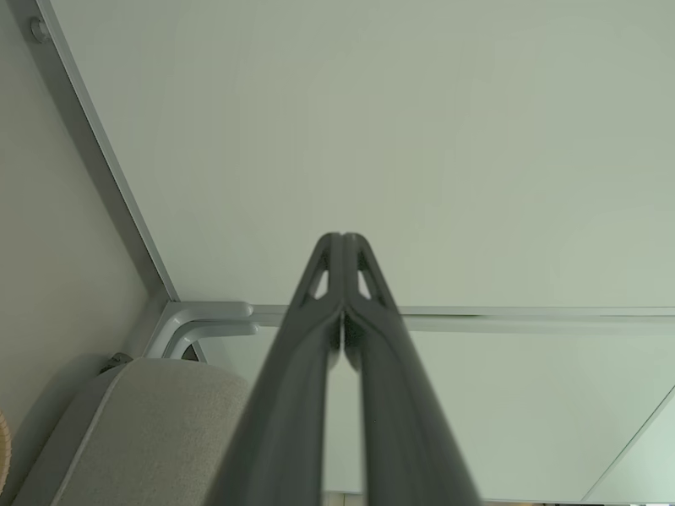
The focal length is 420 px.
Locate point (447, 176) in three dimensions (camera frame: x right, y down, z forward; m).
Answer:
(0.168, -0.117, 0.627)

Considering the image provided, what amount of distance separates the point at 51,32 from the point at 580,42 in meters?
0.692

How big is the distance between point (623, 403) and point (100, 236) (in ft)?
3.798

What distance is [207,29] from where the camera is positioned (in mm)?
513

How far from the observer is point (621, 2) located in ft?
1.475

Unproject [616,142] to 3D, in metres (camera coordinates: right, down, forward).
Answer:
(0.387, -0.153, 0.562)

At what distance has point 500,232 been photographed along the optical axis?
2.253ft

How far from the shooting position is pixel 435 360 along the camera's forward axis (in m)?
0.896

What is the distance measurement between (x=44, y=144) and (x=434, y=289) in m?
0.698

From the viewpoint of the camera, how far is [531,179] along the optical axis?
61.3cm

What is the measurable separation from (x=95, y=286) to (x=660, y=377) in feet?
3.736

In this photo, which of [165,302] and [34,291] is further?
[165,302]

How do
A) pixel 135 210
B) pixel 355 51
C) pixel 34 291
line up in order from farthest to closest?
pixel 135 210 > pixel 34 291 > pixel 355 51

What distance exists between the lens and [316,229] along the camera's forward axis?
71.7 centimetres

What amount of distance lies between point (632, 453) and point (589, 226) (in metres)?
0.810

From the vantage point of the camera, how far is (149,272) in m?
0.901

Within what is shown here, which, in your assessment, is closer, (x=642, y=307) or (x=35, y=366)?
(x=35, y=366)

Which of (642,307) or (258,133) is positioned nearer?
(258,133)

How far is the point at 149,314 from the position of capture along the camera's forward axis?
2.977 feet

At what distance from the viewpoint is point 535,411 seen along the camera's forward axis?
99.4 centimetres

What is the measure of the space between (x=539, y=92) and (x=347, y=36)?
26.0 cm

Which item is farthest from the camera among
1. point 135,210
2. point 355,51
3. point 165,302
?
point 165,302

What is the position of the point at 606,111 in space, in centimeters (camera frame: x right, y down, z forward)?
(35.6, -18.8, 53.4)
